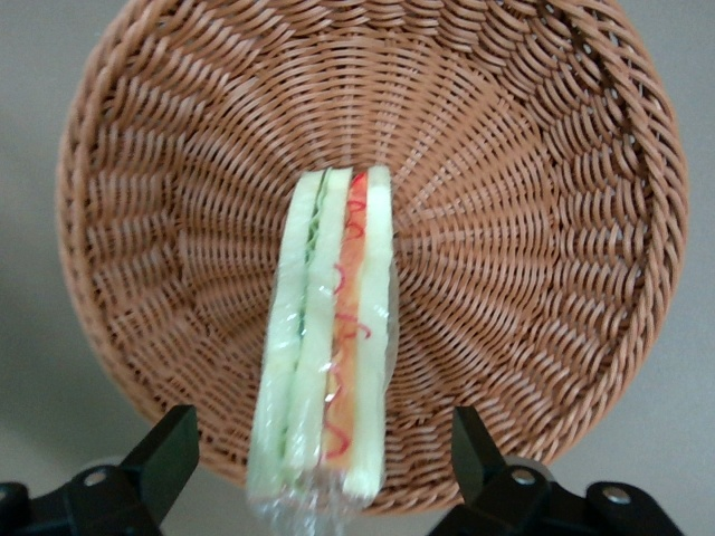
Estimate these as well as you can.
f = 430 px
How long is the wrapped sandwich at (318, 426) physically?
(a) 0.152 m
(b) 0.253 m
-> (a) 0.152 m
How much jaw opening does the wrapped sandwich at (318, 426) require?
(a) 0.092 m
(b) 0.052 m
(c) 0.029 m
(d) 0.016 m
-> (b) 0.052 m
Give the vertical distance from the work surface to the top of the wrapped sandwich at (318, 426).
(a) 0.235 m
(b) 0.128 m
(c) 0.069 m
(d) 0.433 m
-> (b) 0.128 m
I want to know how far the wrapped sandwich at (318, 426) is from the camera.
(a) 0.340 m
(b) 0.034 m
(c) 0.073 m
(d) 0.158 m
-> (d) 0.158 m
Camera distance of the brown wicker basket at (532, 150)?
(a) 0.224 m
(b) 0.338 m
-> (a) 0.224 m
